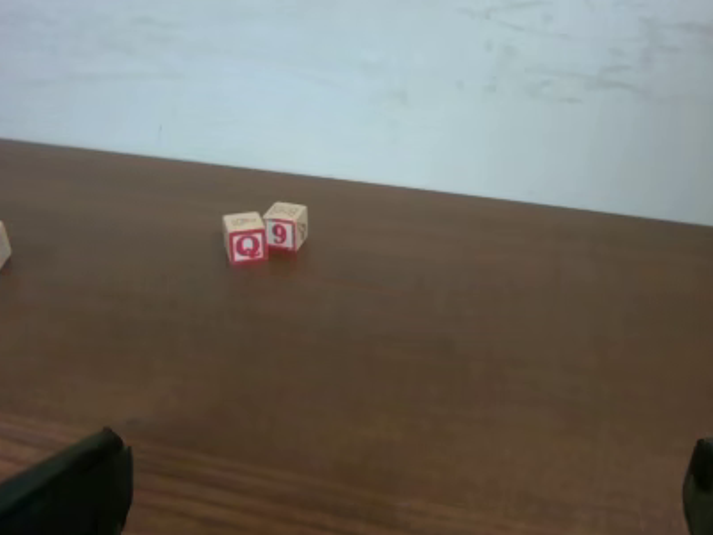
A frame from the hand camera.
### How far back from the lens is point (95, 455), in cm?
approx. 8.9 cm

### How far back from the lens is point (502, 119), in cm?
approx. 55.6 cm

### From where this photo was taken, how far away is point (313, 390), in cm?
approx. 35.4 cm

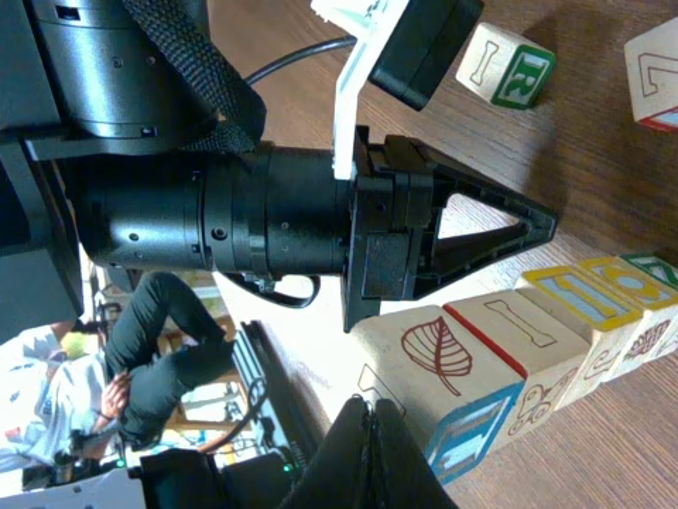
### How far back from the lens is point (264, 53), in cm?
approx. 52.4 cm

### How far back from the lens is point (372, 33), in cm?
approx. 15.5 cm

### From where this photo was taken, how far away is point (396, 139), in cm?
approx. 21.0 cm

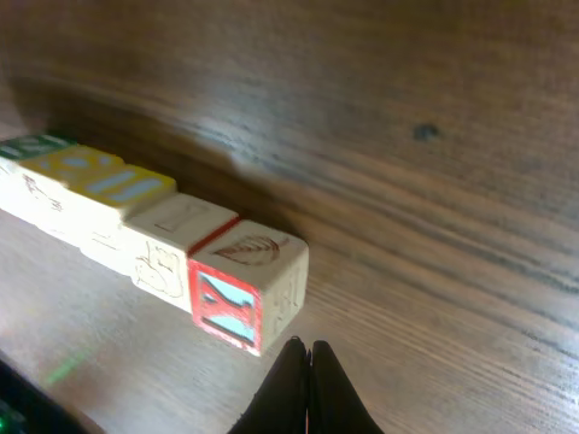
### How far back from the lens is point (94, 224), in cm?
approx. 14.9 cm

### How far back from the lens is point (363, 289), in cm?
approx. 13.4 cm

### From where this photo was taken, how far away is point (1, 165), in cm?
approx. 16.9 cm

